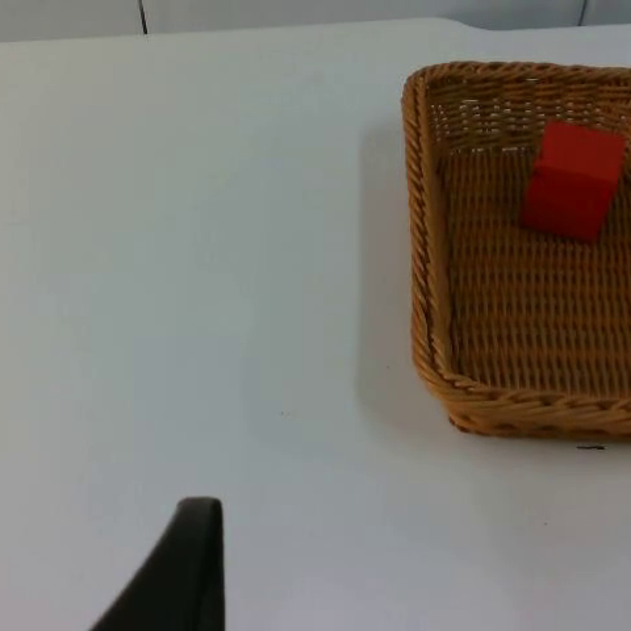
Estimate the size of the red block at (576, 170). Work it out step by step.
Real size ≈ 6.8 cm
Endpoints: (559, 235), (589, 127)
Size in the image = √((589 - 559)² + (235 - 127)²) = 112 px
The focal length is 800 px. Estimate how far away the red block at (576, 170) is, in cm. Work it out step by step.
Distance from the camera = focal length · real size / size in the image = 800 · 6.8 / 112 = 48.6 cm
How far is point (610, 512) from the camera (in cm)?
41.8
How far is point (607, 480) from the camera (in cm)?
42.9
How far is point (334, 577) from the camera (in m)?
0.403
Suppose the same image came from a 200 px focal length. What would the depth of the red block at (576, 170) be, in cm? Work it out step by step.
Distance from the camera = focal length · real size / size in the image = 200 · 6.8 / 112 = 12.1 cm
